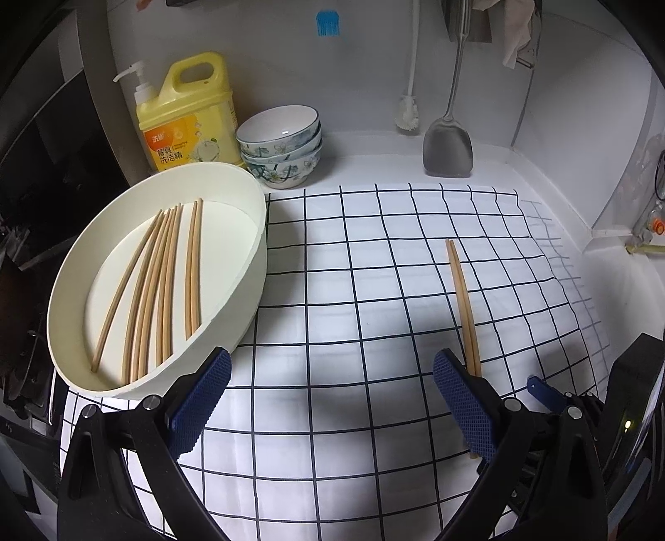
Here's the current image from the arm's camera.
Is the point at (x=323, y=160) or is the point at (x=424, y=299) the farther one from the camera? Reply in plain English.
That would be the point at (x=323, y=160).
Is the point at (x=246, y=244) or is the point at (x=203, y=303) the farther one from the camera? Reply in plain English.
That would be the point at (x=246, y=244).
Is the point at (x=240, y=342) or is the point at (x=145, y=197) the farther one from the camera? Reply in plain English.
That would be the point at (x=145, y=197).
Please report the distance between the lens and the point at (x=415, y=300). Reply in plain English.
24.3 centimetres.
